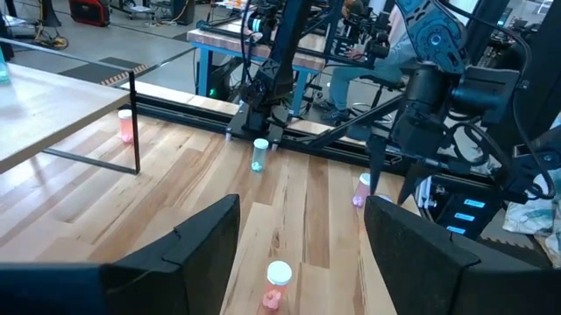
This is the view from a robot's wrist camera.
How much higher or lower than the tool line is the cap at (x=279, y=271), as seen by the wrist camera?
A) down 162 mm
B) up 162 mm
=> A) down 162 mm
Estimate the camera's range to the cap at (x=279, y=271).
A) 306 mm
B) 140 mm
=> A) 306 mm
For the cap at (x=279, y=271), what's the left/right correction for the gripper?
=> Left 14 mm.
